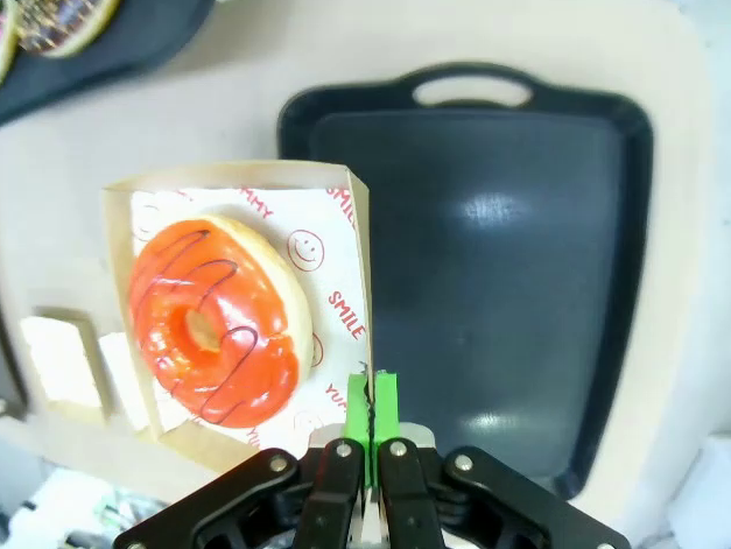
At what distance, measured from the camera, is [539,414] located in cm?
36.3

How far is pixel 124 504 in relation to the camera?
0.730 m

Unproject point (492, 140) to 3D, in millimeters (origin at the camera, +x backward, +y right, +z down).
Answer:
(-301, 96, -102)

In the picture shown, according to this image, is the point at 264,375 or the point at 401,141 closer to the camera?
the point at 264,375

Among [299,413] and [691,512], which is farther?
[691,512]

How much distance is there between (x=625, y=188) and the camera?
0.292 metres

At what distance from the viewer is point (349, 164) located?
0.323 meters

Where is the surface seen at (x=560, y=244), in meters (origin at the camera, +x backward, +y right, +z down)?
(-0.315, 0.156, -0.025)

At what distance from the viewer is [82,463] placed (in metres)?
0.514

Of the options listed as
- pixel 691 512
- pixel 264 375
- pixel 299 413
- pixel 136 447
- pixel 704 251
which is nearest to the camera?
pixel 264 375

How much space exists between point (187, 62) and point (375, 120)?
179 millimetres

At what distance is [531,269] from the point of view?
0.325 meters

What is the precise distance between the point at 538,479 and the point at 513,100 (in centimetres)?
36.7

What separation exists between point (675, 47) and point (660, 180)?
12.1 cm

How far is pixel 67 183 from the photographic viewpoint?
1.218 feet

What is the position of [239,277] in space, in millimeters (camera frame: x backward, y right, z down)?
(-144, -44, 1)

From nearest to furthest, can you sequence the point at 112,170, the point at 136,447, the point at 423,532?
the point at 423,532 → the point at 112,170 → the point at 136,447

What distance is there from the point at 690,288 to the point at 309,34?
40.0 centimetres

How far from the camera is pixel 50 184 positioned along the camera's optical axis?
0.375m

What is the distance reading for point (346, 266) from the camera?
0.154 m

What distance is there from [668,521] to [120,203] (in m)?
2.140

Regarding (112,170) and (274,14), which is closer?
(274,14)

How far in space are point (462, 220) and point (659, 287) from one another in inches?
7.65
